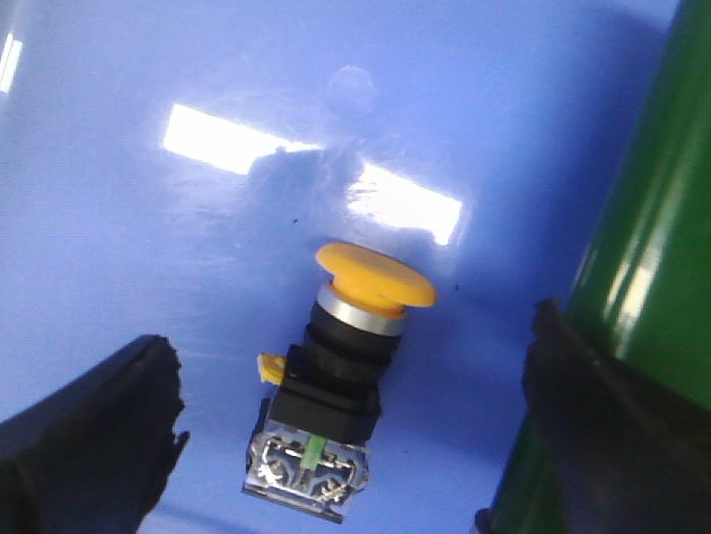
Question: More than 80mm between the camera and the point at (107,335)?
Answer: yep

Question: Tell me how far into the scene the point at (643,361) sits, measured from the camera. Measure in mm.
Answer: I'd say 134mm.

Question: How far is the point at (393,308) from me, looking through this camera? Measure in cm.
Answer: It's 17cm away.

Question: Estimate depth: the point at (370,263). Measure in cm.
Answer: That's 17cm.

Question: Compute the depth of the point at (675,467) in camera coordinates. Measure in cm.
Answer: Estimated at 7cm.

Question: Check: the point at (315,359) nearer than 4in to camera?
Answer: nope

